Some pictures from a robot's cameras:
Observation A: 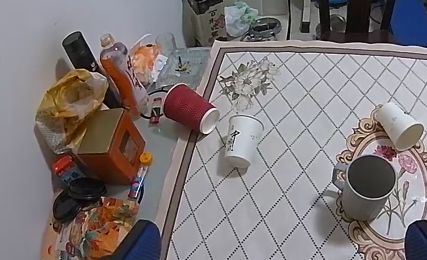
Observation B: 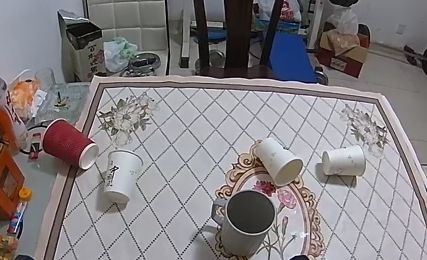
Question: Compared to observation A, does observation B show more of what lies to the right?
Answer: yes

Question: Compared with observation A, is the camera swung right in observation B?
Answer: yes

